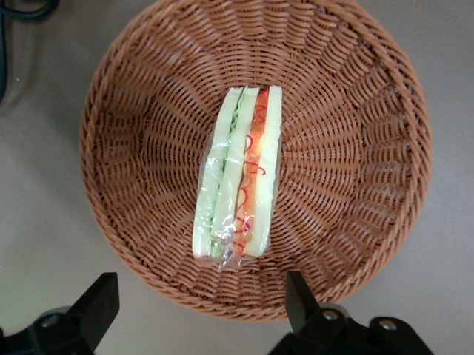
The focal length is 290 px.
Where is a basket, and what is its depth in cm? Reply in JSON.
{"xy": [348, 170], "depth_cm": 27.0}
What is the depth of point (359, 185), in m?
0.270
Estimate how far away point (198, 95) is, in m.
0.276
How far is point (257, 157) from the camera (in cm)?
20.7
